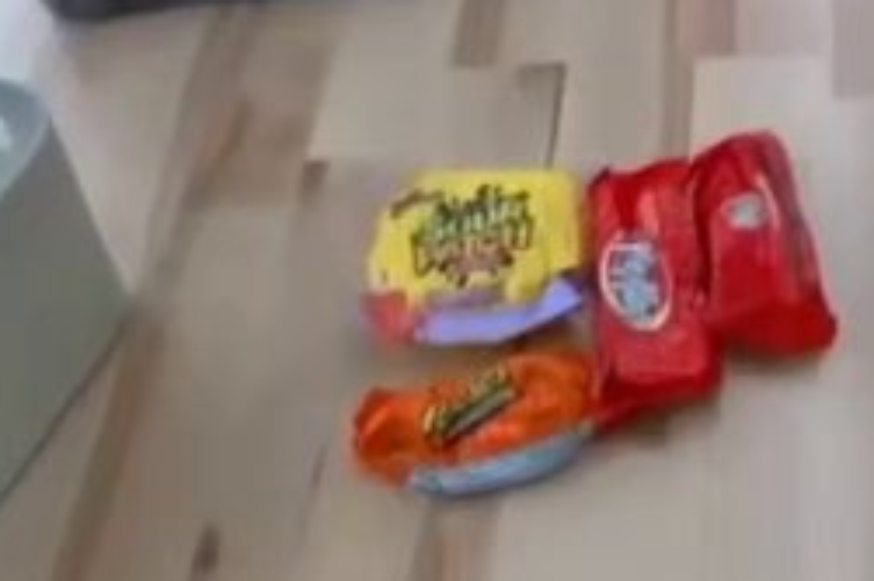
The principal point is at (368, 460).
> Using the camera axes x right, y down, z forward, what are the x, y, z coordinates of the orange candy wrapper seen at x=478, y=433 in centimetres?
(3.0, -0.7, 31.1)
